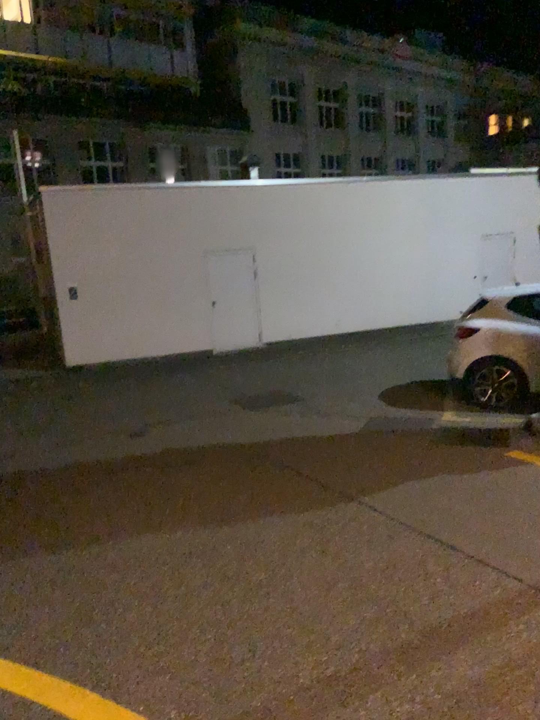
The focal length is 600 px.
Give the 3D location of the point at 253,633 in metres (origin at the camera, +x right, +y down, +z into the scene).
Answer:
(-0.08, 1.40, 3.00)

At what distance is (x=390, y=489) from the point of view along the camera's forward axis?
4.64 metres

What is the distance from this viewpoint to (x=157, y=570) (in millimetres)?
3689

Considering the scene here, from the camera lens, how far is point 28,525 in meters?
4.51

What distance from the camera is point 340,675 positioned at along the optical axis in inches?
105

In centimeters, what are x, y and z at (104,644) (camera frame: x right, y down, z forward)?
(-83, 147, 302)

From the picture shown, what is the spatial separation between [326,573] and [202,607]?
74 centimetres

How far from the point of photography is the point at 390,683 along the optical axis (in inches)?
102

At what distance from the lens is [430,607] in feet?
10.1

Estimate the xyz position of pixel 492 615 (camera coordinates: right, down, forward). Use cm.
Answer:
(110, 130, 296)

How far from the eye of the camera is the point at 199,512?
15.0 ft

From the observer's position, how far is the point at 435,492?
177 inches

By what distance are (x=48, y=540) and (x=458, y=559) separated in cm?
277

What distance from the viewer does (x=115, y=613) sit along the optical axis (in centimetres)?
328
